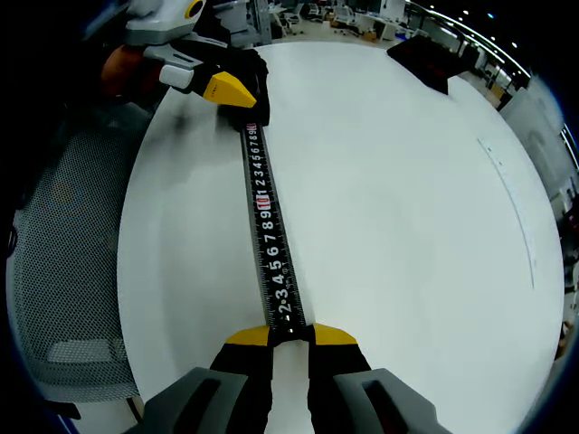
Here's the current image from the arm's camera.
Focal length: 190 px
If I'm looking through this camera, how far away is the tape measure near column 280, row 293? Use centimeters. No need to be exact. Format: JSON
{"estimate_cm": 11}
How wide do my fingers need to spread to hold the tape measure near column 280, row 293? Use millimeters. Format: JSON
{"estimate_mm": 22}
